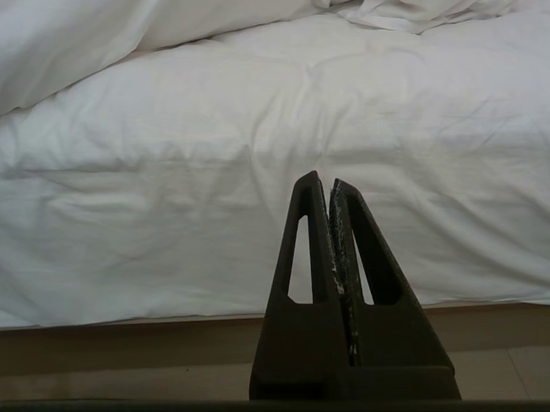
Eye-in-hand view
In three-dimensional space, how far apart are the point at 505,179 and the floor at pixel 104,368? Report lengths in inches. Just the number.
29.7
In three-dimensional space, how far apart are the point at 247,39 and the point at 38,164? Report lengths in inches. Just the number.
10.7
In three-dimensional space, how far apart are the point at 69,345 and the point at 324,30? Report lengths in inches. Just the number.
28.8
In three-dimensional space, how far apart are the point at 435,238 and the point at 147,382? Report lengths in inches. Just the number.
24.3
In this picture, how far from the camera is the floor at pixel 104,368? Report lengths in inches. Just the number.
29.1
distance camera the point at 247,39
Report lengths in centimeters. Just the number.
46.8
